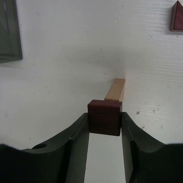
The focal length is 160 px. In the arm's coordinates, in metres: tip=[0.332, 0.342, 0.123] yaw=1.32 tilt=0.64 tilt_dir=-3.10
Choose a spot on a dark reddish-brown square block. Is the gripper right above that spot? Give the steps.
Dark reddish-brown square block: pixel (105, 117)
Where the gripper would land: (105, 115)
Error right in the image ≈ 0.002 m
Error up in the image ≈ 0.003 m
Image right, in the arm's axes = (cos(yaw), sin(yaw)) = (cos(1.32), sin(1.32)) = (0.248, 0.969)
Image up, in the arm's axes = (-sin(yaw), cos(yaw)) = (-0.969, 0.248)
Move = error right * image right + error up * image up = 0.002 * (0.248, 0.969) + 0.003 * (-0.969, 0.248) = (-0.002, 0.003) m
New position = tip + move = (0.332, 0.342) + (-0.002, 0.003) = (0.330, 0.345) m
Distance to move = sqrt((-0.002)^2 + 0.003^2) = 0.004 m
Lined up (within 0.02 m)? 0.004 < 0.02, so yes
